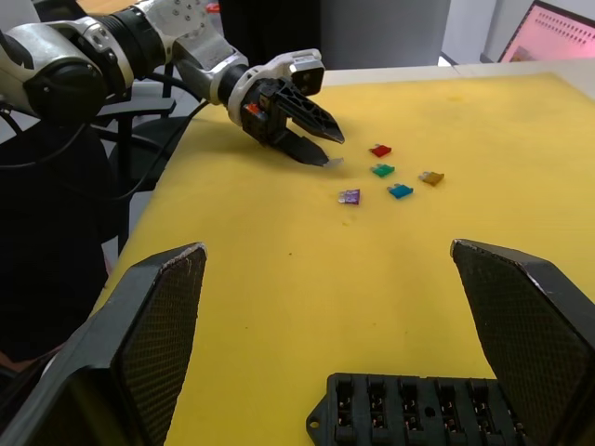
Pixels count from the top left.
the spot at (133,69) camera depth - 369 mm.
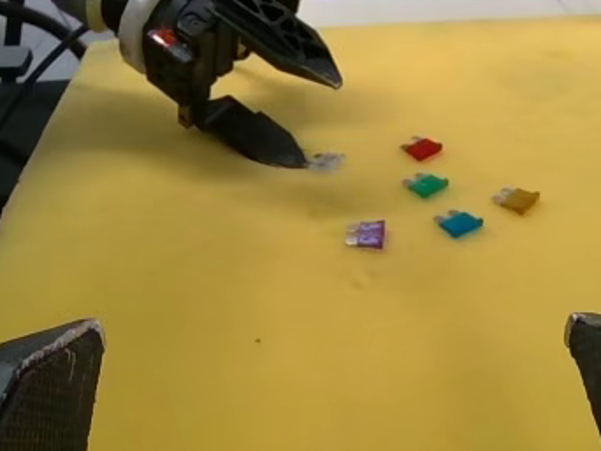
the spot at (369,336) camera depth - 304 mm.
